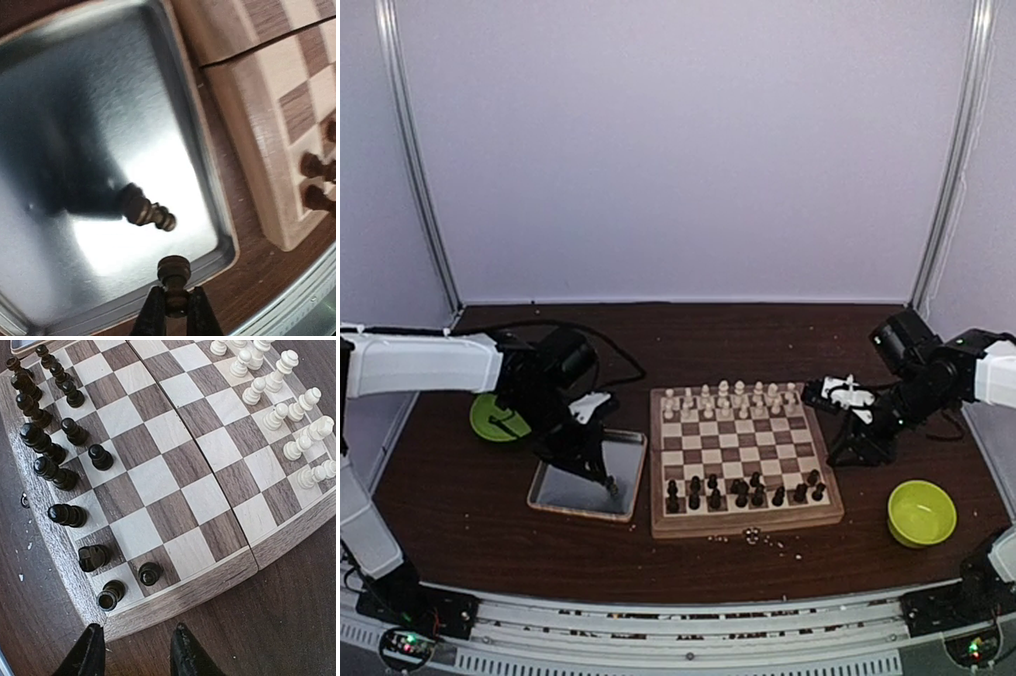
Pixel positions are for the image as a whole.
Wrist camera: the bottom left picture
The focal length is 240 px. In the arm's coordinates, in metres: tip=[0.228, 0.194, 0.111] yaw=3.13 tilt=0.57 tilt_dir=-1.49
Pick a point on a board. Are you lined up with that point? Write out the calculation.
Board: at (185, 480)
Spot straight below the gripper: (143, 596)
Error right in the picture ≈ 0.034 m
Error up in the picture ≈ 0.085 m
Picture right, in the arm's axes = (cos(yaw), sin(yaw)) = (cos(3.13), sin(3.13)) = (-1.000, 0.012)
Picture up, in the arm's axes = (-sin(yaw), cos(yaw)) = (-0.012, -1.000)
Move = error right · picture right + error up · picture up = 0.034 · (-1.000, 0.012) + 0.085 · (-0.012, -1.000) = (-0.035, -0.085) m
New position = tip + move = (0.228, 0.194) + (-0.035, -0.085) = (0.193, 0.109) m
Distance to move = √((-0.035)² + (-0.085)²) = 0.092 m
Lined up (within 0.02 m)? 0.092 ≥ 0.02, so no
